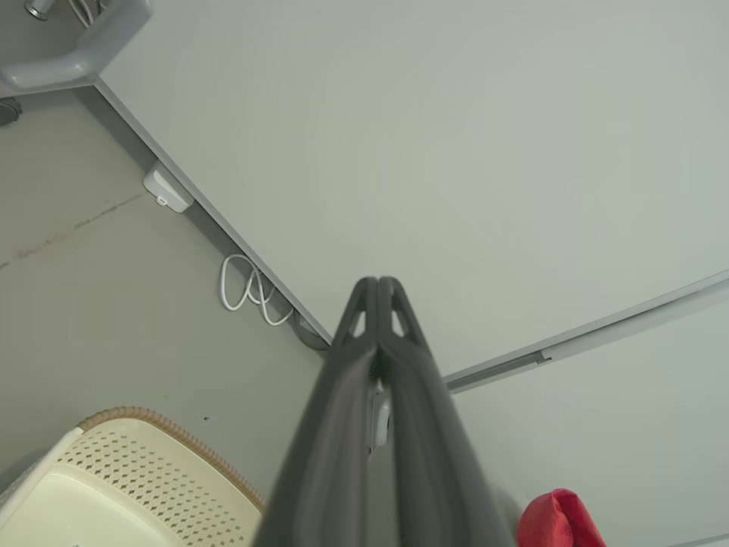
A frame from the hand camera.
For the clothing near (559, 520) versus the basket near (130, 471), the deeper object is the clothing.
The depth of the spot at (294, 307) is 38.2 inches.
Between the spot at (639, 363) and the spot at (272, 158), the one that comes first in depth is the spot at (272, 158).
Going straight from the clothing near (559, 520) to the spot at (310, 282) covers 24.2 inches.
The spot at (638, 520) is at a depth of 47.5 inches.
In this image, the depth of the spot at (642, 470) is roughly 41.7 inches.
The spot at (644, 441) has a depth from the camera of 39.0 inches.
